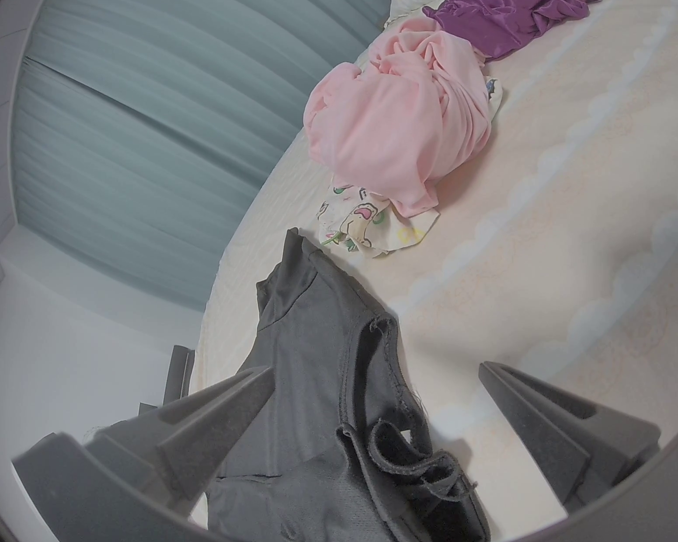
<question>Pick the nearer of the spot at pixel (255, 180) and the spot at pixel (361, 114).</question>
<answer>The spot at pixel (361, 114).</answer>
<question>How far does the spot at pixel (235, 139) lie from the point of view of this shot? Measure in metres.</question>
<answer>1.28 metres from the camera.</answer>
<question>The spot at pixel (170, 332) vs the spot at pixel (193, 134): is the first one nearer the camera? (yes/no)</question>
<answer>no</answer>
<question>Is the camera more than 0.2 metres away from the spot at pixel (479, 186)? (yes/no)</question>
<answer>no</answer>
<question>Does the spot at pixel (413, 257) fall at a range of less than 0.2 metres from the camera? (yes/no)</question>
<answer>yes</answer>
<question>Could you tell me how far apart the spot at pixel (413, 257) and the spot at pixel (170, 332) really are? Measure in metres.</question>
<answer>Around 2.74 metres, point to point.</answer>
